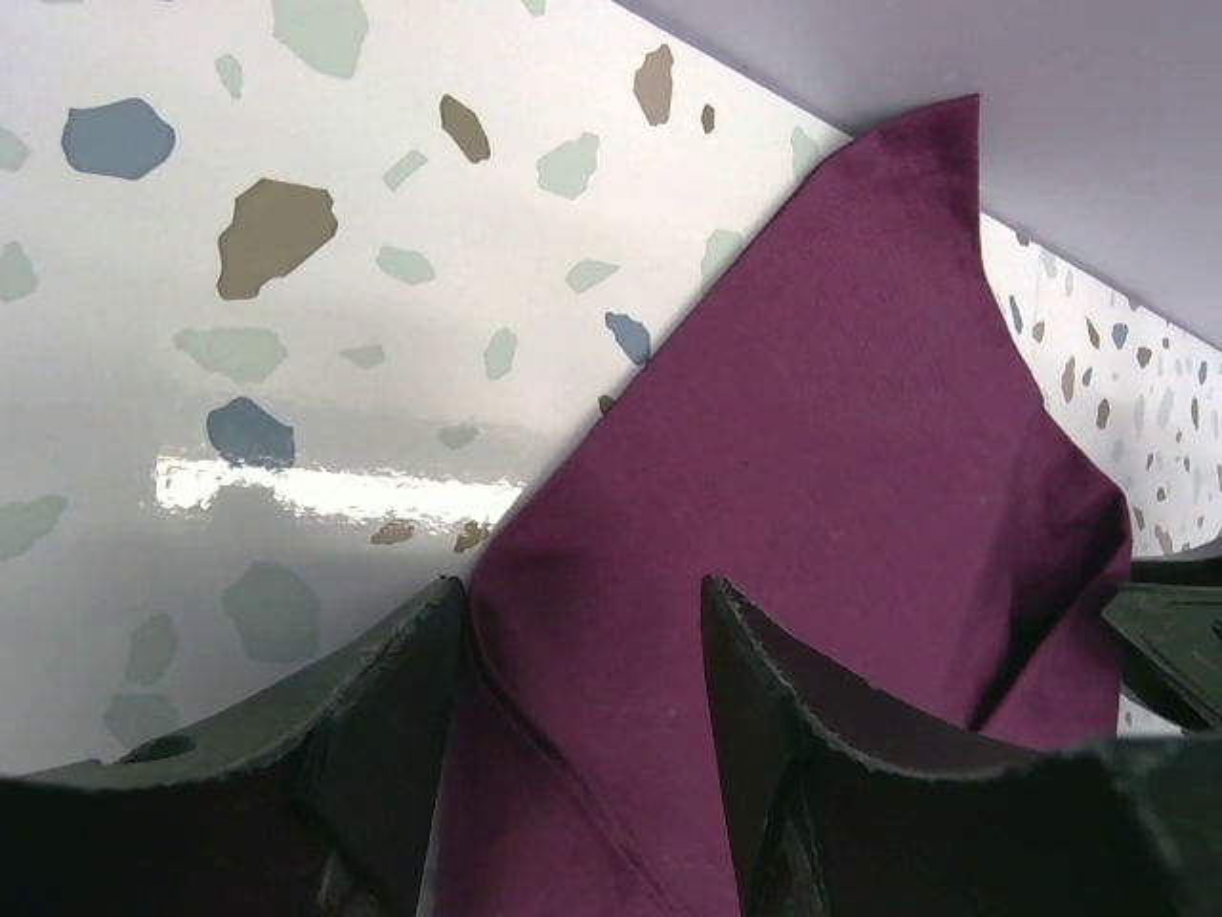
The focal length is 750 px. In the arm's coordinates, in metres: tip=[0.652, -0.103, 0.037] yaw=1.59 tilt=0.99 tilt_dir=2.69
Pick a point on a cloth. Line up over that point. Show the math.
Cloth: at (837, 444)
Where the gripper would land: (544, 578)
Error right in the image ≈ 0.098 m
Error up in the image ≈ 0.031 m
Image right, in the arm's axes = (cos(yaw), sin(yaw)) = (cos(1.59), sin(1.59)) = (-0.019, 1.000)
Image up, in the arm's axes = (-sin(yaw), cos(yaw)) = (-1.000, -0.019)
Move = error right * image right + error up * image up = 0.098 * (-0.019, 1.000) + 0.031 * (-1.000, -0.019) = (-0.033, 0.097) m
Target = tip + move = (0.652, -0.103) + (-0.033, 0.097) = (0.619, -0.006) m
Distance to move = sqrt((-0.033)^2 + 0.097^2) = 0.102 m
Lined up before moving (within 0.02 m)? 0.102 >= 0.02, so no
